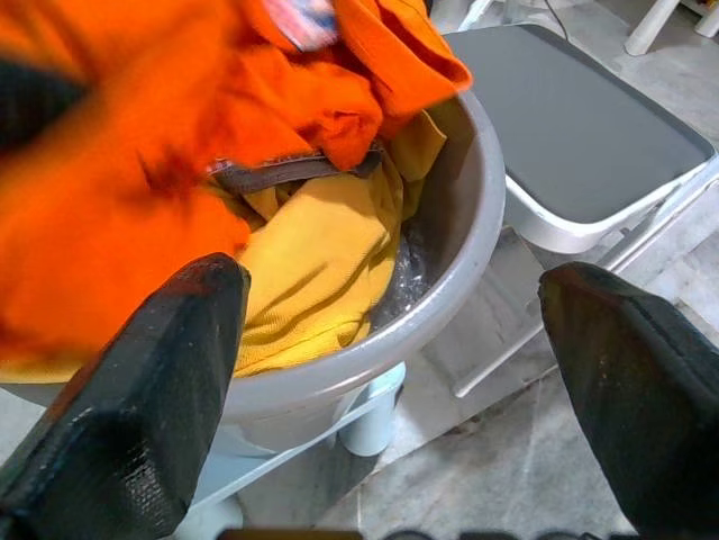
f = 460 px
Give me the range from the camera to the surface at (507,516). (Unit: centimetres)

73.6 cm

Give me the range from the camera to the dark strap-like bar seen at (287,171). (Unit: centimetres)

24.7 cm

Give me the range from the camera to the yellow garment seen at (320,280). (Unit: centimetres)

23.6 cm

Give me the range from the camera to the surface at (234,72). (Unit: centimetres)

21.1 cm

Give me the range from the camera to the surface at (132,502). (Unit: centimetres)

6.2 cm

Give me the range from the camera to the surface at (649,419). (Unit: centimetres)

6.8 cm

